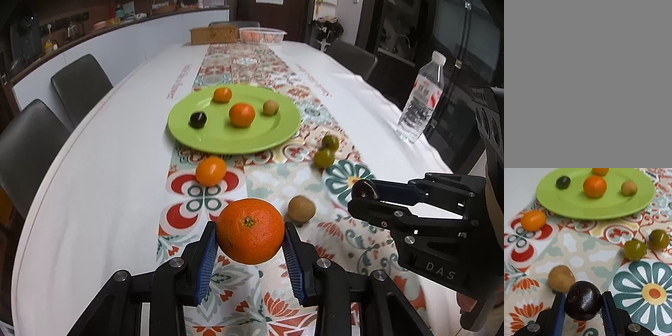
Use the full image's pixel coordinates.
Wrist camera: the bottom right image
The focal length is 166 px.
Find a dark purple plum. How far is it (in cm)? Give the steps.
Position in the image: (583, 303)
Opposite edges: (580, 321), (587, 281)
Apparent size = sqrt((587 - 580)^2 + (321 - 281)^2) = 41 px
Real size: about 2.9 cm
Depth = focal length * real size / apparent size = 166 * 2.9 / 41 = 11.7 cm
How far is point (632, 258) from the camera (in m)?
0.19
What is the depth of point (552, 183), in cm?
30.9
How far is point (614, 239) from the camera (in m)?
0.22
